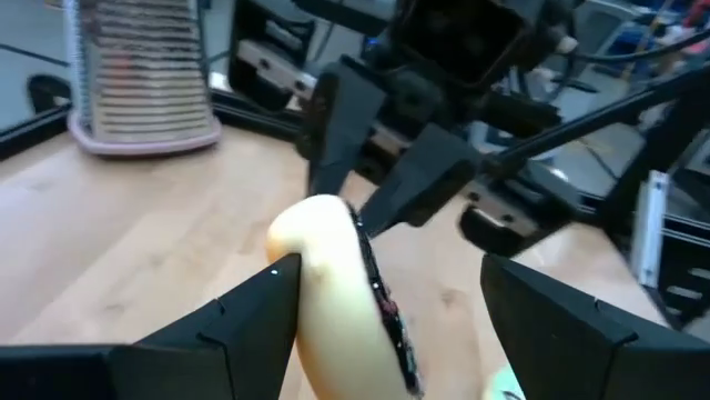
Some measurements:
> Under 5 cm from my fingertips to the donut at (353, 345)?
A) Yes
B) No
A) Yes
